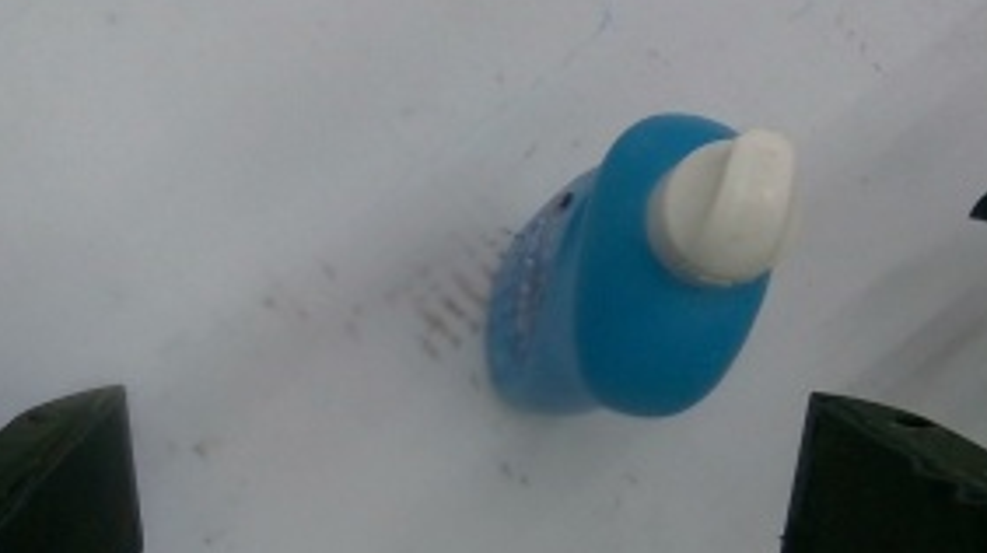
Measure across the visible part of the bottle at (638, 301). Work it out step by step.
Real span: about 7.9 cm
Opposite edges: (635, 411), (645, 120)
Apparent span = sqrt((645 - 635)^2 + (411 - 120)^2) = 291 px
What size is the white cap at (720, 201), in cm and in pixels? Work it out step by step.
Real span: about 3.2 cm
Opposite edges: (718, 143), (725, 286)
Apparent span = sqrt((725 - 718)^2 + (286 - 143)^2) = 143 px
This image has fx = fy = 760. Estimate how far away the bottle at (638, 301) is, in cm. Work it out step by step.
Distance = focal length * real span / apparent span = 760 * 7.9 / 291 = 20.6 cm
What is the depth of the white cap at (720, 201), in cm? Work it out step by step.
Distance = focal length * real span / apparent span = 760 * 3.2 / 143 = 17.0 cm
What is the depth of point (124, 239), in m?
0.360
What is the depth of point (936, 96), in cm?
37.0
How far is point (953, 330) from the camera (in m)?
0.368
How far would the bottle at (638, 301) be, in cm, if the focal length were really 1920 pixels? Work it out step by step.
Distance = focal length * real span / apparent span = 1920 * 7.9 / 291 = 52.1 cm
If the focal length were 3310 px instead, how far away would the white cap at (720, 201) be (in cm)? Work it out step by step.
Distance = focal length * real span / apparent span = 3310 * 3.2 / 143 = 74.1 cm
